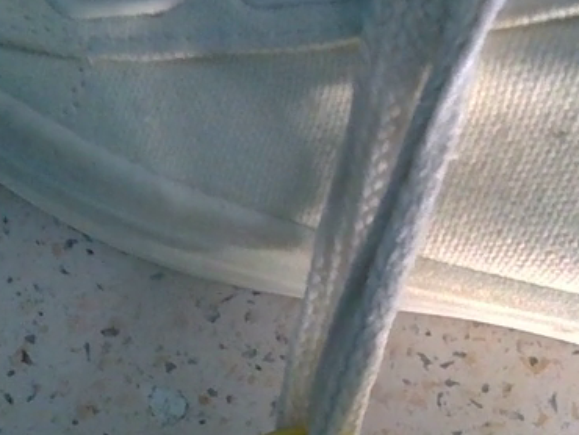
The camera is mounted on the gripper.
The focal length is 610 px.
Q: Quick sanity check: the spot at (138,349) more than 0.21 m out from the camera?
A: Nope.
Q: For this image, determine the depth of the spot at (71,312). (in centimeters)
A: The camera sees the spot at (71,312) at a depth of 13.1 cm.
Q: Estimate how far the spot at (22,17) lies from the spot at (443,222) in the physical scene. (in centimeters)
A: In the real scene, the spot at (443,222) and the spot at (22,17) are separated by 6.9 cm, point to point.
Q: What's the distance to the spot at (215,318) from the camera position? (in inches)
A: In this image, the depth of the spot at (215,318) is roughly 5.2 in.
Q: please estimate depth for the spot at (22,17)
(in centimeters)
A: From where the picture was taken, the spot at (22,17) is about 9.3 cm away.
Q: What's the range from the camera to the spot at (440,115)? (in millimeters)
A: The camera is separated from the spot at (440,115) by 69 mm.
